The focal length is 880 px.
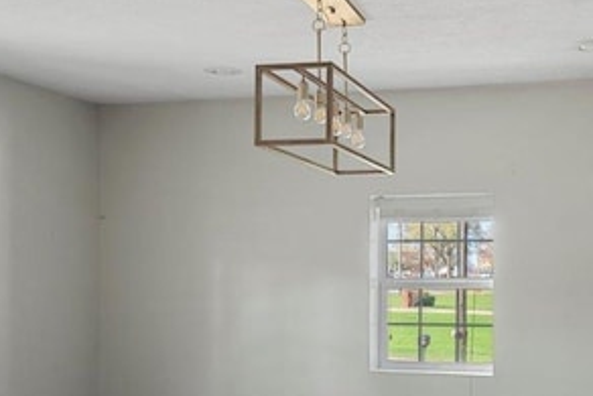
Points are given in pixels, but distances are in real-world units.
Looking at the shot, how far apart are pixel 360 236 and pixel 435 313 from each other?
682 millimetres

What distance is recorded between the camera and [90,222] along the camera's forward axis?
6.14 metres

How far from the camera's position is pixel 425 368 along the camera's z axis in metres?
5.45

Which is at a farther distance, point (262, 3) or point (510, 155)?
point (510, 155)

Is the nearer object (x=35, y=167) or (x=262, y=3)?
(x=262, y=3)

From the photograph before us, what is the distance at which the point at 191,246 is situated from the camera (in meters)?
5.97

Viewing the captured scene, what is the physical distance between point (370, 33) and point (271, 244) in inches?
74.8

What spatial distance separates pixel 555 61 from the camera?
4745 mm

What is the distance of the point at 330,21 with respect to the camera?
13.1ft

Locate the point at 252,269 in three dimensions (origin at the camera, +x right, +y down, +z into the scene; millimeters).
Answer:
(-280, 466, 5800)

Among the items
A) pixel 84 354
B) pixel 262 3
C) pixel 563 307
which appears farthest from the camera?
pixel 84 354

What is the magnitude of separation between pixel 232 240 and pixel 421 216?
1257 millimetres

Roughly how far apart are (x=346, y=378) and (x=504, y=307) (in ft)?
3.61

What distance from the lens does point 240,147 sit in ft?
19.4

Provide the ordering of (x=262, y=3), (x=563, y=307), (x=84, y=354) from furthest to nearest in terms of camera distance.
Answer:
(x=84, y=354), (x=563, y=307), (x=262, y=3)

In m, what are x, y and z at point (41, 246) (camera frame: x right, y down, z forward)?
(-1.56, 0.31, 5.67)

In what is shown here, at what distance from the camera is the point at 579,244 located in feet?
16.6

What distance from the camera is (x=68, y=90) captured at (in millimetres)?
5813

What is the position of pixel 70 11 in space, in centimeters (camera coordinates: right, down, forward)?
(-98, -81, 412)

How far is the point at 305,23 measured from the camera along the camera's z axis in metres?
4.18

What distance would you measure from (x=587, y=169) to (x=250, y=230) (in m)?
2.17

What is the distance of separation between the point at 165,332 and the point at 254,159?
1300mm
